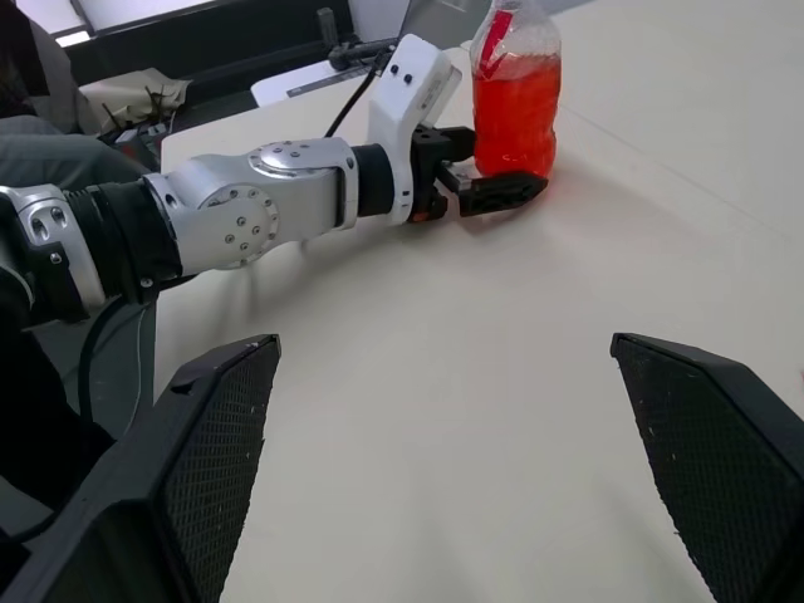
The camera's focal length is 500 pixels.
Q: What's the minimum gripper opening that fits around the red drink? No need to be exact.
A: 2 inches
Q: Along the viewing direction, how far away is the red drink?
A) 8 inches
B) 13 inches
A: B)
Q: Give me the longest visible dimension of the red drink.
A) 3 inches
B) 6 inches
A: A)
